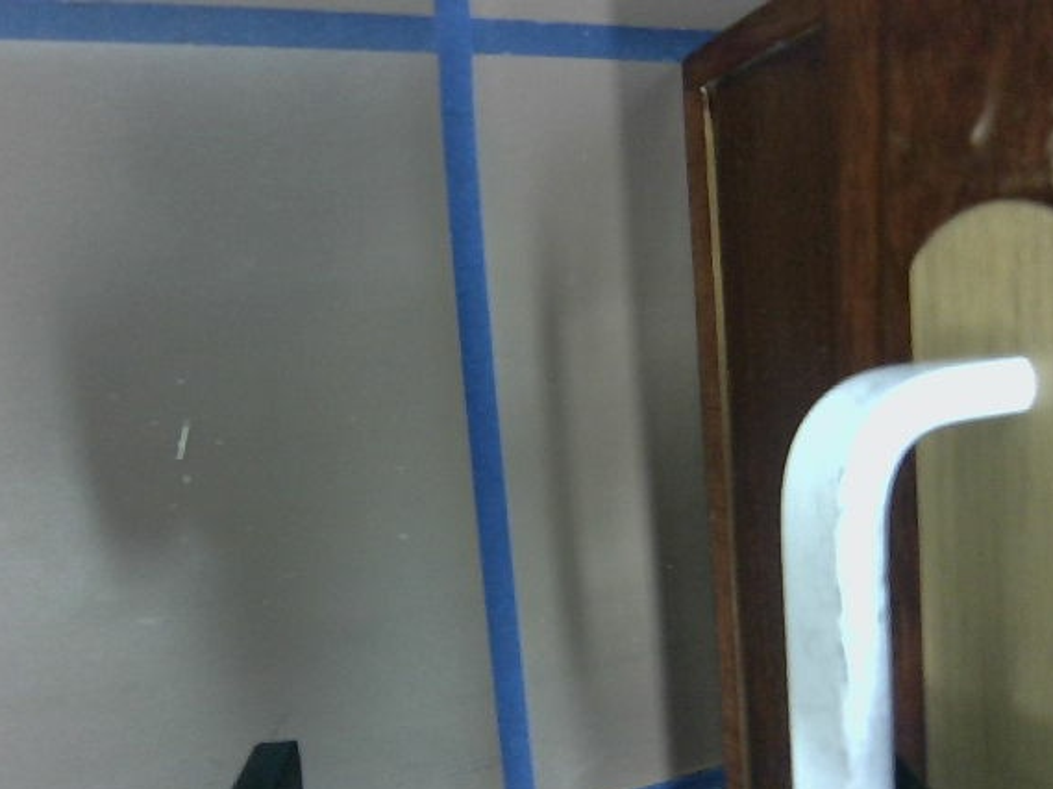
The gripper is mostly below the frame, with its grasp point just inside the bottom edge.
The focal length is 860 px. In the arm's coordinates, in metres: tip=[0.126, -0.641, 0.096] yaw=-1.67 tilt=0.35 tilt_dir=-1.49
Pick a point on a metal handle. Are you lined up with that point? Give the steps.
Metal handle: at (837, 612)
Where the gripper would land: (420, 627)
Offset right in the picture ≈ 0.029 m
Offset up in the picture ≈ 0.033 m
Picture right, in the arm's axes = (cos(yaw), sin(yaw)) = (cos(-1.67), sin(-1.67)) = (-0.099, -0.995)
Picture up, in the arm's axes = (-sin(yaw), cos(yaw)) = (0.995, -0.099)
Move = offset right × picture right + offset up × picture up = 0.029 × (-0.099, -0.995) + 0.033 × (0.995, -0.099) = (0.030, -0.032) m
New position = tip + move = (0.126, -0.641) + (0.030, -0.032) = (0.156, -0.673) m
Distance to move = √(0.030² + (-0.032)²) = 0.044 m
Lined up (within 0.02 m)? 0.044 ≥ 0.02, so no
